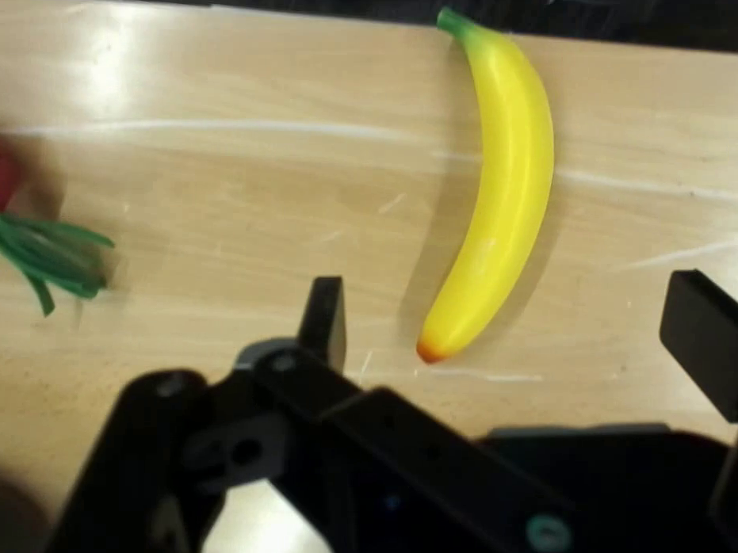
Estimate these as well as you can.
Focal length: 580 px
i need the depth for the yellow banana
~28.7 centimeters
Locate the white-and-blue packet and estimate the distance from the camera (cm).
The camera can't see the white-and-blue packet from here.
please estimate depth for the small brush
I don't see a small brush.
